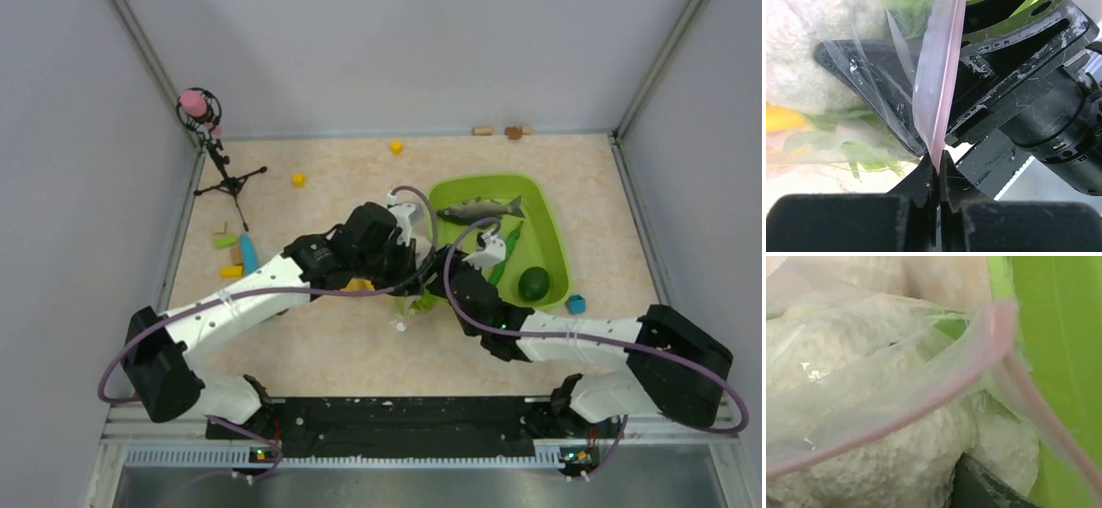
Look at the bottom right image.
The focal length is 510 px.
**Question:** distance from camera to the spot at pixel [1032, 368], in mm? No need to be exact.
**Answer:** It's 193 mm away.

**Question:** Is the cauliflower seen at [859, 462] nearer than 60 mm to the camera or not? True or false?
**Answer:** False.

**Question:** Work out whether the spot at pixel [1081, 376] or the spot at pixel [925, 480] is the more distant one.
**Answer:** The spot at pixel [1081, 376] is deeper.

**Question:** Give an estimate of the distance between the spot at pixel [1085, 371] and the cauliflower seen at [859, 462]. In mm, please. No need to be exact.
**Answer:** About 133 mm apart.

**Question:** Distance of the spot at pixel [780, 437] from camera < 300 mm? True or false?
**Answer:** True.

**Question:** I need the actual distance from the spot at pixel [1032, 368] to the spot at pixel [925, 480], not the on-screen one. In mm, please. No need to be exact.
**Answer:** Close to 78 mm.

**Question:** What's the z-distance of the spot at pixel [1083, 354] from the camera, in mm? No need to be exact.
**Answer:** 231 mm.

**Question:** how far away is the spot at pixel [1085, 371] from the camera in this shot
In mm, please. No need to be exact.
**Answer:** The spot at pixel [1085, 371] sits about 227 mm away.

